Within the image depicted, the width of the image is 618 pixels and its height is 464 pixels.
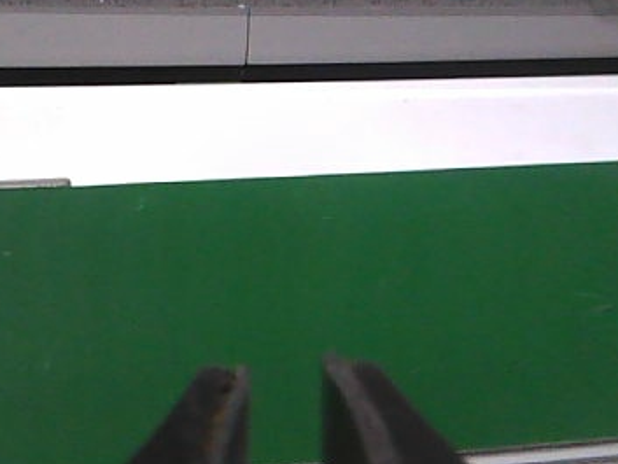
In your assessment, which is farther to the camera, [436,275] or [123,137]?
[123,137]

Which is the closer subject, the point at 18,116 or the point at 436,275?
the point at 436,275

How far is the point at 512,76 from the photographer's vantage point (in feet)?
1.988

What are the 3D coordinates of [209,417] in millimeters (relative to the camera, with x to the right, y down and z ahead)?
(-11, 21, 98)

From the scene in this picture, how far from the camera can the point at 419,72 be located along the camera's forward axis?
59.6 cm

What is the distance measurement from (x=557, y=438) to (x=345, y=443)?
22.3 cm

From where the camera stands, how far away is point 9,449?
28.2 cm

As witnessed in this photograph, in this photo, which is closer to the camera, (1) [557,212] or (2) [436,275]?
(2) [436,275]

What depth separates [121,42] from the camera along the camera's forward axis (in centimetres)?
54.6

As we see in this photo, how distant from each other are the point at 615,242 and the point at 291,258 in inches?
5.63

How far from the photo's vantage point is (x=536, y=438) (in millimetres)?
302

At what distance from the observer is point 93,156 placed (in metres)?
0.500

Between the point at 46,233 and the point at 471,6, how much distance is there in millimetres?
328

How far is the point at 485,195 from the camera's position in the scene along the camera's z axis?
39.7cm

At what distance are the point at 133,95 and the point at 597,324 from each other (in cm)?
32.9

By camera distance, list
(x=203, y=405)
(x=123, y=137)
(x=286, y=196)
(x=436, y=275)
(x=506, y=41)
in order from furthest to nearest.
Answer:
(x=506, y=41) > (x=123, y=137) > (x=286, y=196) > (x=436, y=275) > (x=203, y=405)

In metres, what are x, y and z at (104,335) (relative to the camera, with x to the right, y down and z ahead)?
(-0.077, 0.039, 0.320)

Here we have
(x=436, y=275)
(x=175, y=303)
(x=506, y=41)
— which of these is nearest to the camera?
(x=175, y=303)

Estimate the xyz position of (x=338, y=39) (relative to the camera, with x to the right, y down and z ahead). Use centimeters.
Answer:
(2.0, -12.8, 57.0)

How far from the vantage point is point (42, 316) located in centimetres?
32.3

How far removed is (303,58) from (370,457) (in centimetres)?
50.8

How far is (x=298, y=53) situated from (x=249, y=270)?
0.262 meters

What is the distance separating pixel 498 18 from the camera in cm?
57.8
